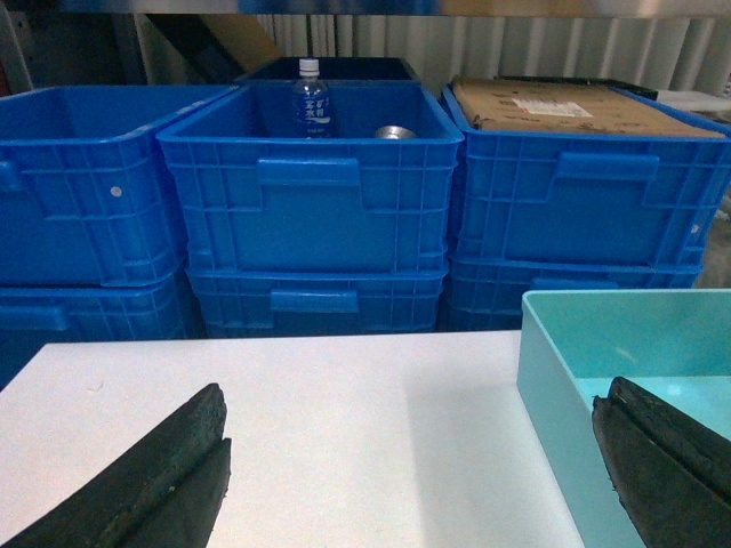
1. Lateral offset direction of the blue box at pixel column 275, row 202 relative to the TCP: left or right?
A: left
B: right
A: left
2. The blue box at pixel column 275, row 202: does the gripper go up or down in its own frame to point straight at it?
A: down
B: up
A: down
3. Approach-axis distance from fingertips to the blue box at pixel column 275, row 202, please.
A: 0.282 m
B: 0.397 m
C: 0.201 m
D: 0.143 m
B: 0.397 m
